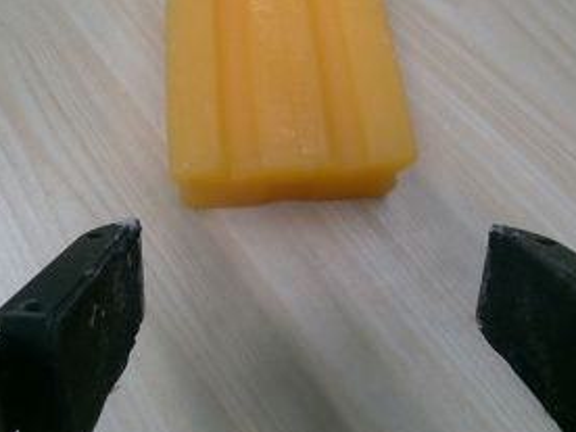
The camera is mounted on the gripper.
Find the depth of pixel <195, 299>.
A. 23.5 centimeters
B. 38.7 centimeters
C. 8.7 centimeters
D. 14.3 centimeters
D
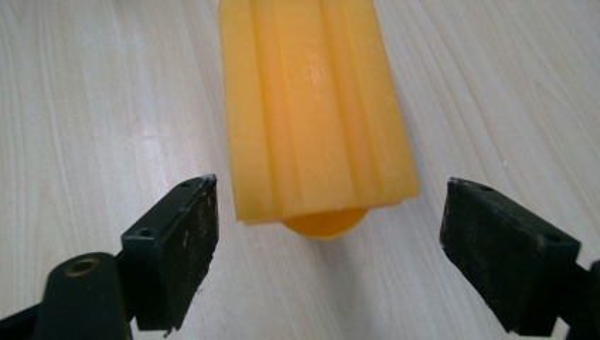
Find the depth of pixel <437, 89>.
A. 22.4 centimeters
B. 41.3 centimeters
A
